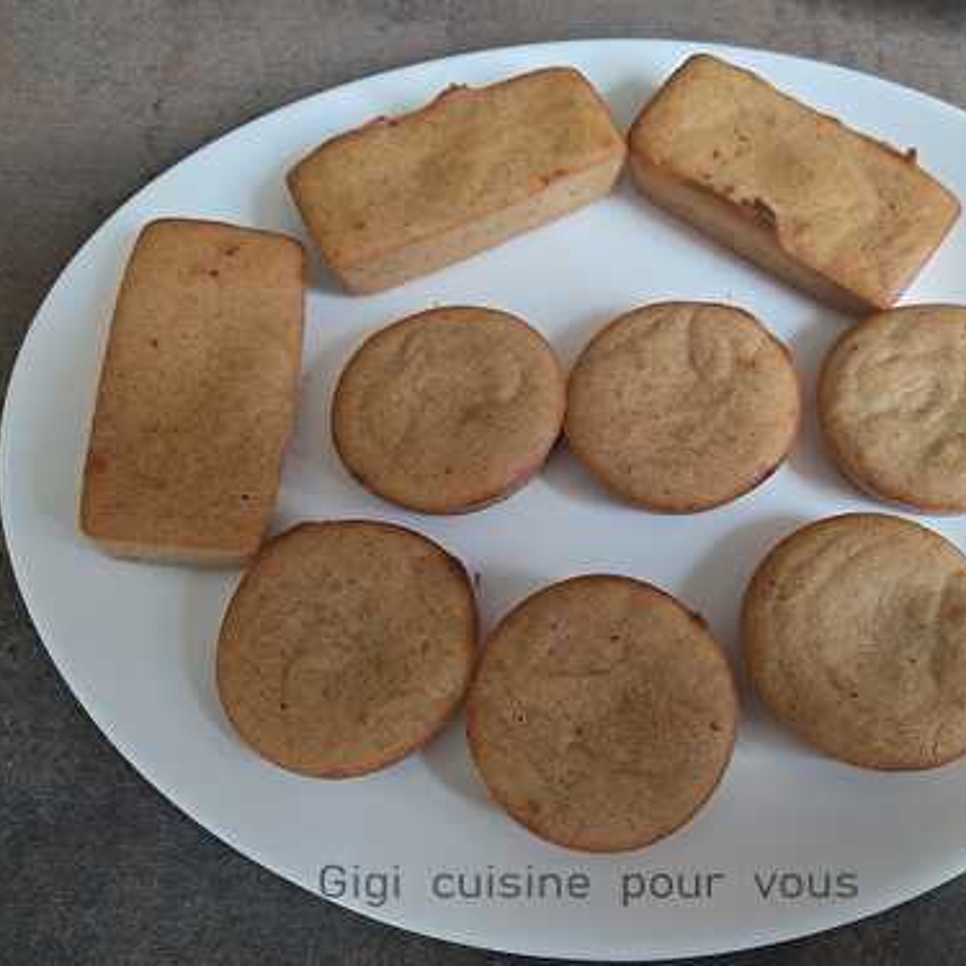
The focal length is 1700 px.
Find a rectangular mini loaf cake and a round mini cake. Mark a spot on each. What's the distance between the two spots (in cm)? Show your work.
Rectangular mini loaf cake: at (197, 395), depth ≈ 40.0 cm
Round mini cake: at (879, 642), depth ≈ 38.1 cm
Offset across the image ≈ 16.7 cm
Depth offset = 40.0 - 38.1 = 1.9 cm
Straight-line distance = √(offset across the image² + depth offset²) = √(16.7² + 1.9²) = 16.8 cm
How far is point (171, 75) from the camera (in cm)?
47.9
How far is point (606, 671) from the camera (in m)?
0.38
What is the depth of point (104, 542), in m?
0.39
